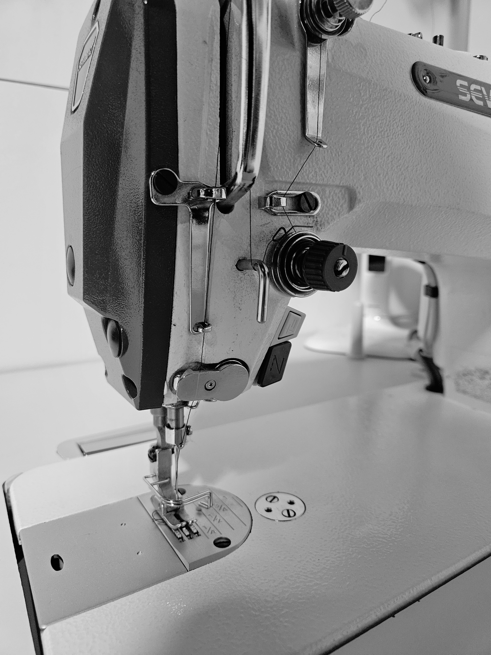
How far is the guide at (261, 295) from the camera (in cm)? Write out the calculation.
Endpoints: (240, 258), (265, 321)
Real size ~ 2.8 cm
Size in pixels = sqrt((265 - 240)**2 + (321 - 258)**2) = 68 px
Focal length ~ 430 px
Depth = focal length * real size / size in pixels = 430 * 2.8 / 68 = 17.7 cm
